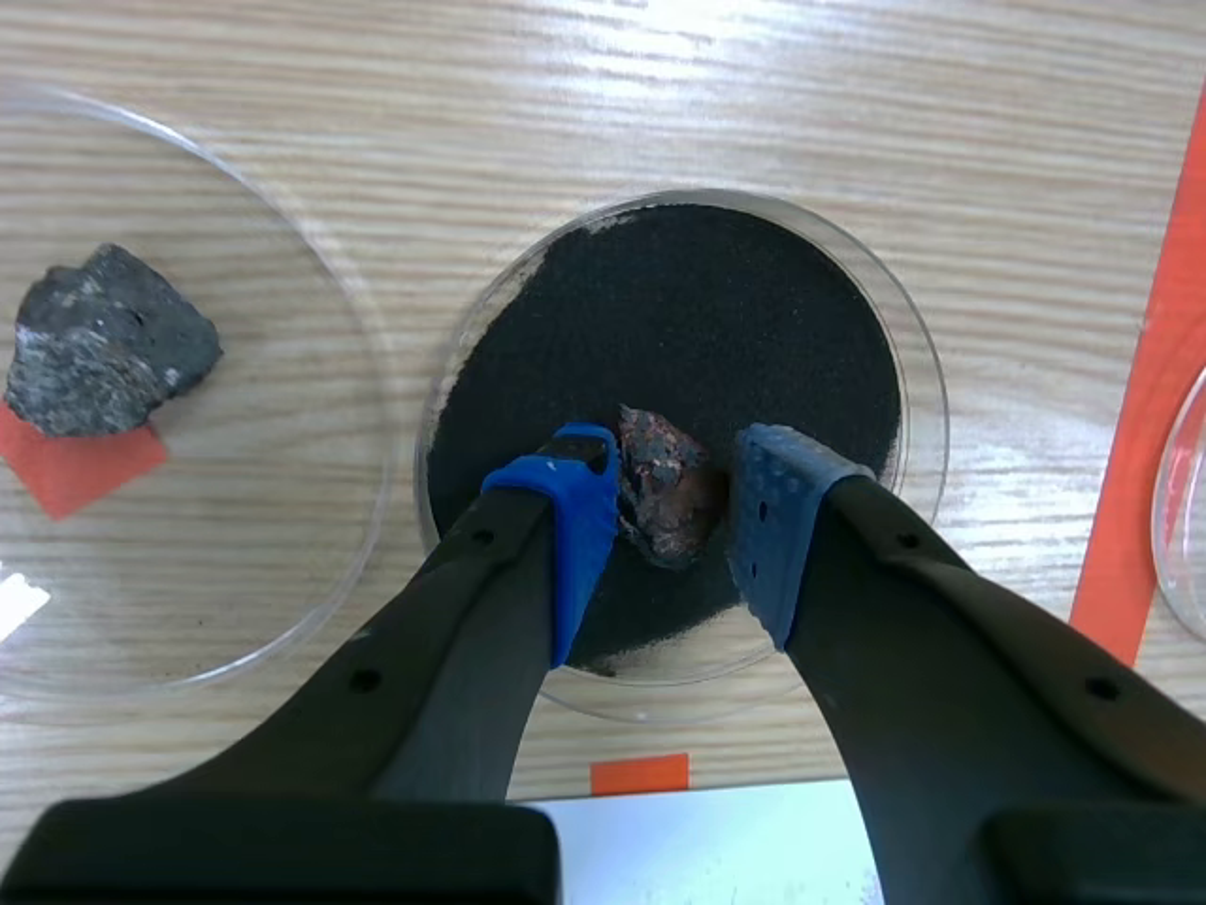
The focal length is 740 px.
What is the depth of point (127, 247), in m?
0.110
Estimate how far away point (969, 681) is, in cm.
8.3
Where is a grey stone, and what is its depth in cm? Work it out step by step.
Pixel: (110, 344)
Edge pixels: (28, 421), (166, 282)
Apparent size = √((166 − 28)² + (421 − 282)²) = 196 px
Real size ≈ 2.6 cm
Depth = focal length × real size / apparent size = 740 × 2.6 / 196 = 9.8 cm
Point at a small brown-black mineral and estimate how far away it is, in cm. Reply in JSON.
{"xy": [671, 491], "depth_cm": 14.8}
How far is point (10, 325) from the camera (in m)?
0.110
